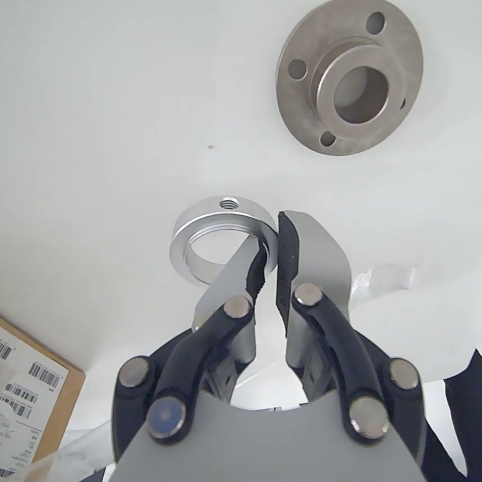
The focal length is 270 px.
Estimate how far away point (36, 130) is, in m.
0.11
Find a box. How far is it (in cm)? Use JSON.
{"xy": [1, 395], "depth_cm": 18.6}
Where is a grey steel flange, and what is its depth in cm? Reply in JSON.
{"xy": [359, 39], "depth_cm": 8.5}
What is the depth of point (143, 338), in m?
0.22
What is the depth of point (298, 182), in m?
0.13
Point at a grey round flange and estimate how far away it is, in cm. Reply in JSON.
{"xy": [217, 213], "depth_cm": 11.6}
